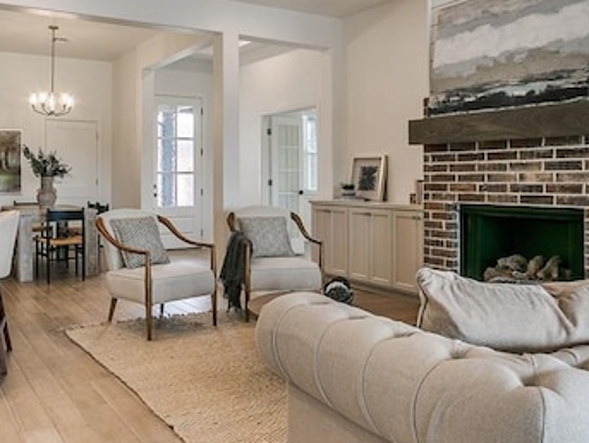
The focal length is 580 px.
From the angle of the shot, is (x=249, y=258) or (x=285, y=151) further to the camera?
(x=285, y=151)

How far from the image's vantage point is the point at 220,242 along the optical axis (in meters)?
5.84

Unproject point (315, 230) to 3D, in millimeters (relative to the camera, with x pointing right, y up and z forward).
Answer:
(210, -89, 6663)

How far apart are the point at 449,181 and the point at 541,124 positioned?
985 mm

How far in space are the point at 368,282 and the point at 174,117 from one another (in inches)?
174

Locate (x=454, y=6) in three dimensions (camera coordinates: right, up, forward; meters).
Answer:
(1.25, 1.72, 4.59)

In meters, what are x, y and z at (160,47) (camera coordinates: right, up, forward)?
(-1.75, 2.27, 7.17)

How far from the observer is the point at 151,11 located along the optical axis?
204 inches

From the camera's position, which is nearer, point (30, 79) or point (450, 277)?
point (450, 277)

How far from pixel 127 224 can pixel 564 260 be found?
130 inches

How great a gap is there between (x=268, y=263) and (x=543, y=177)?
6.92 ft

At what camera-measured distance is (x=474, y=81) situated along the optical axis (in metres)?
4.44

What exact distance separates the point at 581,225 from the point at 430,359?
10.4 feet

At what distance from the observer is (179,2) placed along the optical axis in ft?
17.6

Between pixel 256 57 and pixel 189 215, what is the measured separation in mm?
2687

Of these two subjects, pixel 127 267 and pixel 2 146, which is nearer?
pixel 127 267

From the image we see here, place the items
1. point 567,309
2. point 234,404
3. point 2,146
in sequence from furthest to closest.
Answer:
point 2,146, point 234,404, point 567,309

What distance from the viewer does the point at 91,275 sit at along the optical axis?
6508 mm

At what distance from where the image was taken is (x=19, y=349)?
12.6 ft

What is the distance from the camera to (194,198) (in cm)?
912

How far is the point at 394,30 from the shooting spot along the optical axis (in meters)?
6.02

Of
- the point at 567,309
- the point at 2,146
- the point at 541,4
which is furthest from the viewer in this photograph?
the point at 2,146

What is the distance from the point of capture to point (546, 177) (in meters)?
4.13
